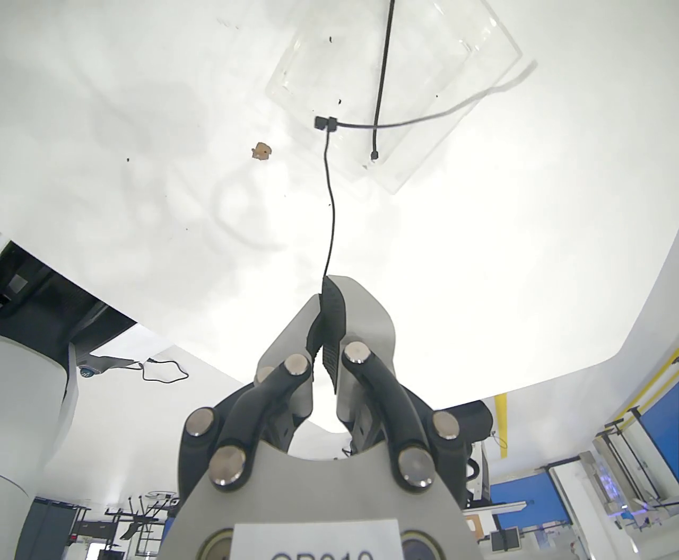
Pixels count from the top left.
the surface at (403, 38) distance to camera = 14.7 cm
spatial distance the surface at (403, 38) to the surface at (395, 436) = 20.2 cm
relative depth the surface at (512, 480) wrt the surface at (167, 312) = 346.0 cm
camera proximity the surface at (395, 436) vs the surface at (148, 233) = the surface at (395, 436)
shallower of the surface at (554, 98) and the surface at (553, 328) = the surface at (554, 98)
